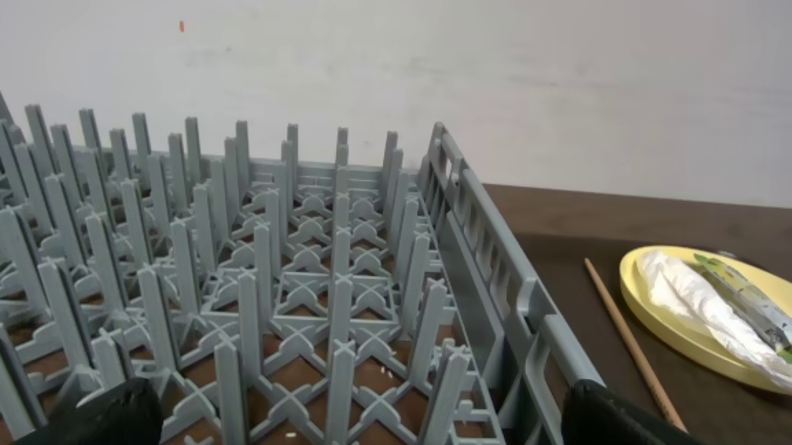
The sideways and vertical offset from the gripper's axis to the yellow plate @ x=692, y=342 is 26 cm to the right and 14 cm down.
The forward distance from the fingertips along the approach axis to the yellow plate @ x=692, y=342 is 20 cm.
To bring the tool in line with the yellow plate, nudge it right.
